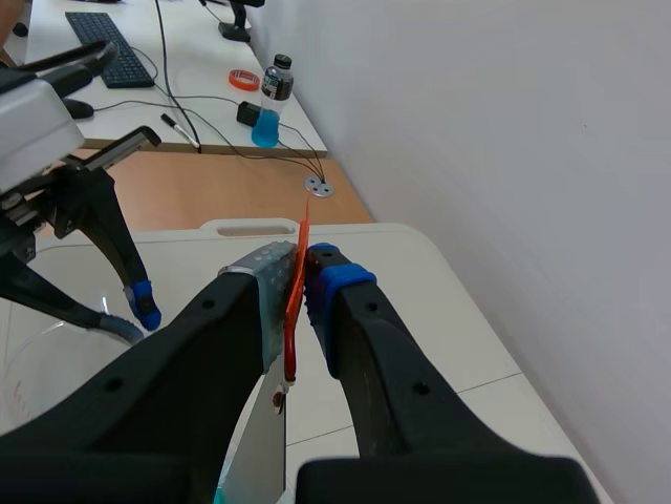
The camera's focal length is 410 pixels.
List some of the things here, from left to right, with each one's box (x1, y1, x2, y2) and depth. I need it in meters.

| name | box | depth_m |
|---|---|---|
| white cutting board | [0, 219, 575, 454] | 0.534 |
| clear glass bowl | [1, 322, 130, 427] | 0.348 |
| black computer mouse | [63, 99, 94, 120] | 0.876 |
| black keyboard | [65, 13, 154, 88] | 1.045 |
| black power adapter | [237, 101, 261, 127] | 1.063 |
| plastic bottle | [252, 55, 294, 148] | 0.935 |

